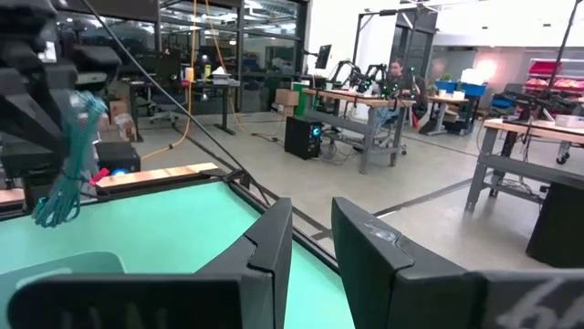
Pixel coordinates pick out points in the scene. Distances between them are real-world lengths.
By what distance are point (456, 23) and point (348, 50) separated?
2.257m

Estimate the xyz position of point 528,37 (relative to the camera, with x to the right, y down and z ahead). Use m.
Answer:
(3.546, -1.839, 4.373)

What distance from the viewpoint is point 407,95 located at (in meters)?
3.300

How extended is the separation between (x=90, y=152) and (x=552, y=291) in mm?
310

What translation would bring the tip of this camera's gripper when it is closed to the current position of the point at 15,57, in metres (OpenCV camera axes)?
(-0.238, -0.105, 0.134)

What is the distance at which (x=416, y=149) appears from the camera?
14.029 ft

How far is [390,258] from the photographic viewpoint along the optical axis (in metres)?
0.064

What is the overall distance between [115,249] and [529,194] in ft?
10.017

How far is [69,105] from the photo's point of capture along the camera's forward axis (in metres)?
0.252

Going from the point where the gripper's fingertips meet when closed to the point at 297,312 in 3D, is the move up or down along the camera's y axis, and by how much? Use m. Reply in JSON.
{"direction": "down", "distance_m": 0.177}

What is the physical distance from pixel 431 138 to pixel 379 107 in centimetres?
240.4

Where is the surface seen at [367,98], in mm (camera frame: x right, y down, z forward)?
(811, -672, 3144)

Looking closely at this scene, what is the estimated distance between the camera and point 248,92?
520.2 centimetres

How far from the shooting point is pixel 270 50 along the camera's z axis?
513.8cm

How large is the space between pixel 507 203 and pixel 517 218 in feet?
1.058

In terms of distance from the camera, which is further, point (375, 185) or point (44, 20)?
point (375, 185)

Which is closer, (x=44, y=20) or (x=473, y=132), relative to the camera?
(x=44, y=20)

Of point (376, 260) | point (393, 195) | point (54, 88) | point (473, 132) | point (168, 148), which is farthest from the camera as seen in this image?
point (473, 132)

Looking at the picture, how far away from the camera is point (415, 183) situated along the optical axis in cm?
305.8

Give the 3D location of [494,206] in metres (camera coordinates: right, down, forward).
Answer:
(1.844, 0.409, 2.667)

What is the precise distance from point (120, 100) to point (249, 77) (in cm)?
220.8

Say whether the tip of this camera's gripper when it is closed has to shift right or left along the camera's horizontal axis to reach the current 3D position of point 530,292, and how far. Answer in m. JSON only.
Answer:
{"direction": "right", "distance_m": 0.018}

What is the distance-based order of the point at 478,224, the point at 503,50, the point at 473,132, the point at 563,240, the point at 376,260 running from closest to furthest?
the point at 376,260 → the point at 563,240 → the point at 478,224 → the point at 503,50 → the point at 473,132

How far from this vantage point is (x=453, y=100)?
4715 mm

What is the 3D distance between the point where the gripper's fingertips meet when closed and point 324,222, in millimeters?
2151

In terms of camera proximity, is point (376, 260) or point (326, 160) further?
point (326, 160)

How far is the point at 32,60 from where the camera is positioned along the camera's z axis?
0.253 metres
